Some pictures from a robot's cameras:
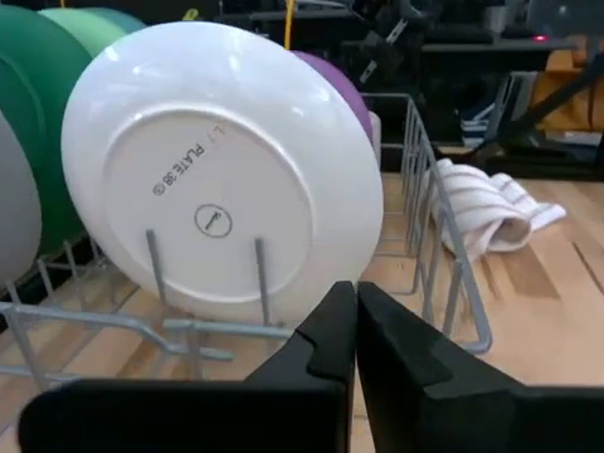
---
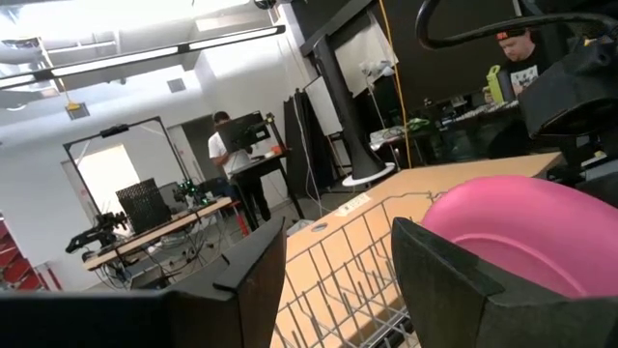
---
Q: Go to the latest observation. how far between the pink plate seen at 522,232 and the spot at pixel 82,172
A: Approximately 152.9 inches.
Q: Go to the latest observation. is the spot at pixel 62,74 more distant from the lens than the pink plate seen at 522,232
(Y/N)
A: Y
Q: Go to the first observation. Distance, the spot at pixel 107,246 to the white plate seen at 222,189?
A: 5.0 inches
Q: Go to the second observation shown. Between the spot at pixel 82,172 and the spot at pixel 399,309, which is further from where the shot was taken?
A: The farther one is the spot at pixel 82,172.
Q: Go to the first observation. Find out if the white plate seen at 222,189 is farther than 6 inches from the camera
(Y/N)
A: Y
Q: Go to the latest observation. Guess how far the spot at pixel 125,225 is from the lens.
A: It's 108.9 inches away.
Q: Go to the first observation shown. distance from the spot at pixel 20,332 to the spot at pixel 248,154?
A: Estimated: 5.9 inches.
